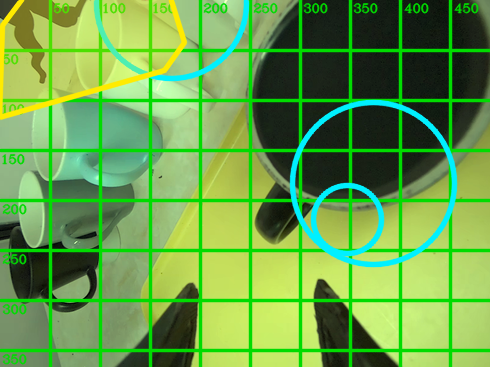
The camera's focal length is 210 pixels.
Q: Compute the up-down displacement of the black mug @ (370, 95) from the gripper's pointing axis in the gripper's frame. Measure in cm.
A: 7.9 cm up in the wrist view.
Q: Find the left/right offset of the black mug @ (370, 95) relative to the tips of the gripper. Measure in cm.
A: Estimate: 3.9 cm to the right.
